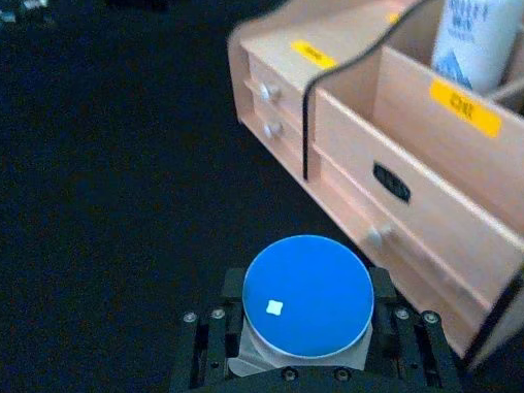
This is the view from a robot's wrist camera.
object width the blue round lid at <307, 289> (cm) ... 5
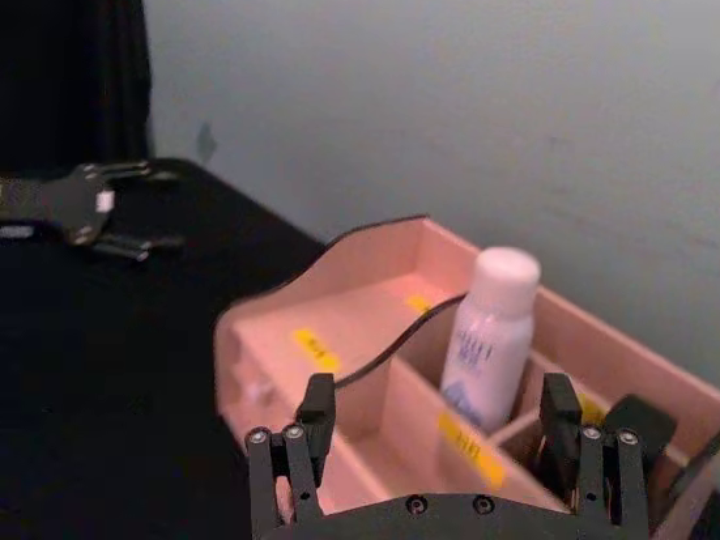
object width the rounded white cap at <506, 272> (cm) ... 3
